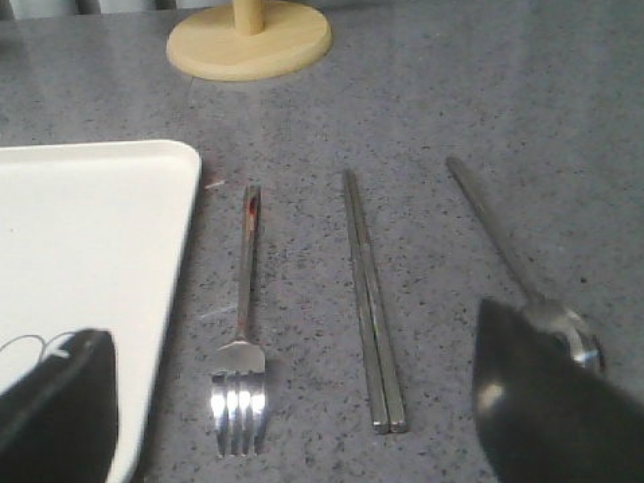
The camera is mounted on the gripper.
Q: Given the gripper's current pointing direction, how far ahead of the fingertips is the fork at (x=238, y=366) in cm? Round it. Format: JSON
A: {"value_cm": 15}
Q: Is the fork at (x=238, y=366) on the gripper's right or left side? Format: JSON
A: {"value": "left"}
